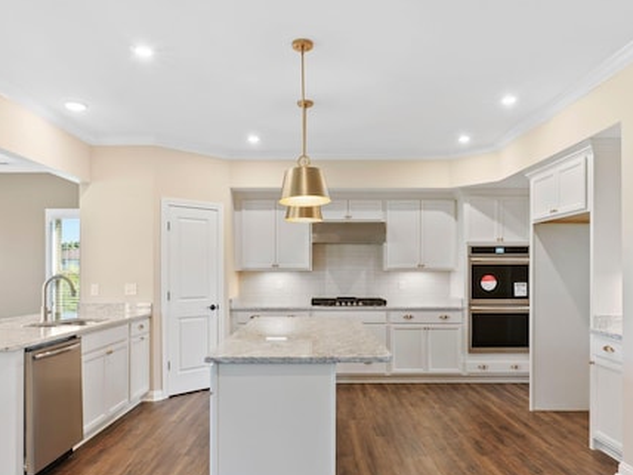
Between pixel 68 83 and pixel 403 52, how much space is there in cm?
238

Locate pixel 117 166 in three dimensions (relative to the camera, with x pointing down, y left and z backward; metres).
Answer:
(-0.71, 2.02, -4.91)

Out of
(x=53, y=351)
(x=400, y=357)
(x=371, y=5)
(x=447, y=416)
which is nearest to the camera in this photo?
(x=371, y=5)

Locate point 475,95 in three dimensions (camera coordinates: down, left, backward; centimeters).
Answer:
(-109, -123, -380)

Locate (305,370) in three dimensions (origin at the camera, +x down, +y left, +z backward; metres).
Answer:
(0.67, 0.06, -2.35)

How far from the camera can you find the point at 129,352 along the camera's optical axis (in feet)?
14.2

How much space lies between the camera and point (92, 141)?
4.86 metres

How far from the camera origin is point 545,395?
442cm

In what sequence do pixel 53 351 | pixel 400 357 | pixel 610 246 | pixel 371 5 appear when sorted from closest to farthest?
pixel 371 5 → pixel 53 351 → pixel 610 246 → pixel 400 357

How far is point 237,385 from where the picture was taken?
7.68 ft

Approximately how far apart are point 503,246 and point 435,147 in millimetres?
1424

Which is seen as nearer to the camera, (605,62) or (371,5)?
(371,5)

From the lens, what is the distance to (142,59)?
3.15 m

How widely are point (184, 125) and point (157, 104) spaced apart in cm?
58

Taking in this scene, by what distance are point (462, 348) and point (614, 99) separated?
3238 millimetres

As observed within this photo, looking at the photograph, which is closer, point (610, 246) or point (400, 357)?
point (610, 246)

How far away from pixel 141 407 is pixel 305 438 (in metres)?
2.79

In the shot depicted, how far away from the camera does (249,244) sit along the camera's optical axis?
5.84m

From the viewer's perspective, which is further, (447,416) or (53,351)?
(447,416)

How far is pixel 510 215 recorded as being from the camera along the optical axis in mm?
5661

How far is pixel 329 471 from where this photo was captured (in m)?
2.30

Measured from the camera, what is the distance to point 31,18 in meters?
2.64

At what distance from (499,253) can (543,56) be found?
9.53ft
